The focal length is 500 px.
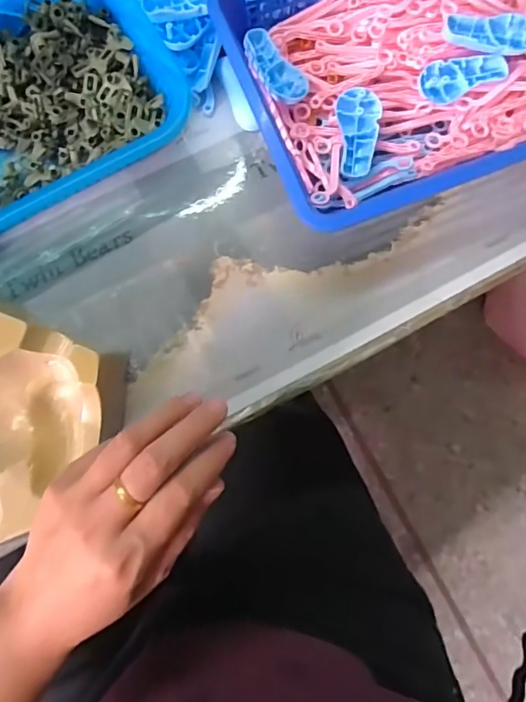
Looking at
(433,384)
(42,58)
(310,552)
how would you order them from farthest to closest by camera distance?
(433,384) → (310,552) → (42,58)

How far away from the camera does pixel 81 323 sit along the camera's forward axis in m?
0.37

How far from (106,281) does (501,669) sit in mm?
1045

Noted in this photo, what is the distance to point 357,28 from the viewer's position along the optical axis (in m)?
0.37

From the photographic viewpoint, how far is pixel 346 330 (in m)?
0.38

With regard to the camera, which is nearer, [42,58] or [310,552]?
[42,58]

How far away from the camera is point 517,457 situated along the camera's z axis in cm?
109.2

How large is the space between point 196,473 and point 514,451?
3.193 ft

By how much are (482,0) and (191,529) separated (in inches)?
17.02

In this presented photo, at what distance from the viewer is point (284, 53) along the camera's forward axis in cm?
36.5

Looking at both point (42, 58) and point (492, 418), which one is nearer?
point (42, 58)

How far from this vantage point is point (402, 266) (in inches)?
15.02

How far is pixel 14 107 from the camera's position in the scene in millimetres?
359

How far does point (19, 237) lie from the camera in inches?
14.78

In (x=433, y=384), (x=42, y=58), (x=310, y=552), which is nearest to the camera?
(x=42, y=58)

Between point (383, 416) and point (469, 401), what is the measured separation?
181mm

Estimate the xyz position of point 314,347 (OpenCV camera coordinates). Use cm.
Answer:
(3.6, -0.8, 37.8)

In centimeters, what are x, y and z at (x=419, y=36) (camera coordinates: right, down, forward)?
(12.4, -24.7, 35.5)

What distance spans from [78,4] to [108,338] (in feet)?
0.87

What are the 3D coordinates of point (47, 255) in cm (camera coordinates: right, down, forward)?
(-16.8, -7.6, 37.6)

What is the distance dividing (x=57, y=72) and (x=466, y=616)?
1.09 meters

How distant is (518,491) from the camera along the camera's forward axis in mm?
1084

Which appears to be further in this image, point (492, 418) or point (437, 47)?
point (492, 418)
